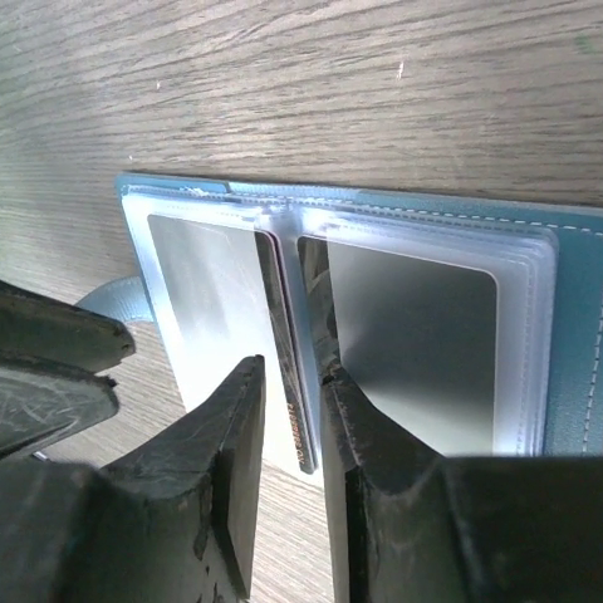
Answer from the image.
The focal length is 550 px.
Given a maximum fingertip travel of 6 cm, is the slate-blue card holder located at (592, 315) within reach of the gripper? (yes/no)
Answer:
No
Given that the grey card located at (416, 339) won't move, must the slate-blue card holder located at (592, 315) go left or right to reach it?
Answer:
Left
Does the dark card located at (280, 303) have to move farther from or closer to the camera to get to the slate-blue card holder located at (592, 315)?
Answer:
Closer
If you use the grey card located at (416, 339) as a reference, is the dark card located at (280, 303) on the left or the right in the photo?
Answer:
Left
